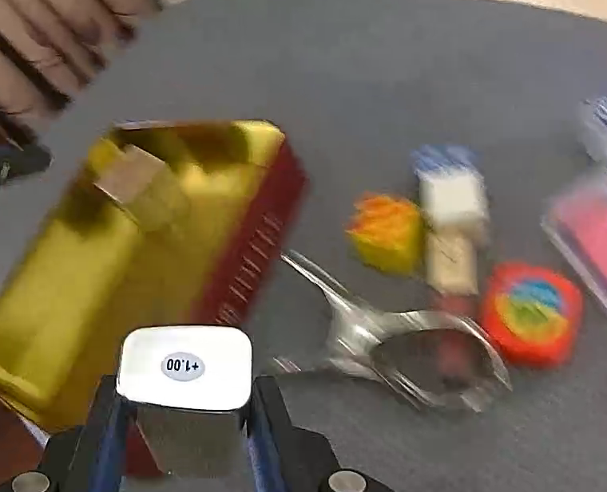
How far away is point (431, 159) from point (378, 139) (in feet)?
0.21

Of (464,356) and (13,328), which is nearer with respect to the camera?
(464,356)

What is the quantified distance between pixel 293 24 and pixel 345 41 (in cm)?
8.2

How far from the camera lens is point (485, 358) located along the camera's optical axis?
0.23m

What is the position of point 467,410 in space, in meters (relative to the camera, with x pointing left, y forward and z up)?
(-0.082, 0.219, -0.076)

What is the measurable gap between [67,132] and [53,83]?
0.37 meters

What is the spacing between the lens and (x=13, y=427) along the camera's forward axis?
3.431ft

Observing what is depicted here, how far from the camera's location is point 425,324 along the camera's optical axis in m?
0.23

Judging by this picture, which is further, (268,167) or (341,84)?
(341,84)

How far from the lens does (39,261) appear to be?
345mm

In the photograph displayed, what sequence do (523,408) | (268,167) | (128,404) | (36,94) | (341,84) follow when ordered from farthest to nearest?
(36,94) > (341,84) > (268,167) > (523,408) > (128,404)

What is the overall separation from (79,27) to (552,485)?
0.97 metres

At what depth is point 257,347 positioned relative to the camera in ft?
0.93

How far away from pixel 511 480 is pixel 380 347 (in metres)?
0.10

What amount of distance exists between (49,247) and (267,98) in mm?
225

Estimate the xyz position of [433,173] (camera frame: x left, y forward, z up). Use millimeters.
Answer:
(-75, 274, 41)

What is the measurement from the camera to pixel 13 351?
327 millimetres

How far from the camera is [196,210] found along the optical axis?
36.6 centimetres

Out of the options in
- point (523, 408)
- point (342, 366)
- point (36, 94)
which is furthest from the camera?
point (36, 94)

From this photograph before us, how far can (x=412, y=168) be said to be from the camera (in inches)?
12.40

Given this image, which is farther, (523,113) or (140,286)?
(140,286)

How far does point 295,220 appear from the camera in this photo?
1.075 ft

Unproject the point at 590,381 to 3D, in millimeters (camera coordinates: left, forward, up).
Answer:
(-143, 202, -61)
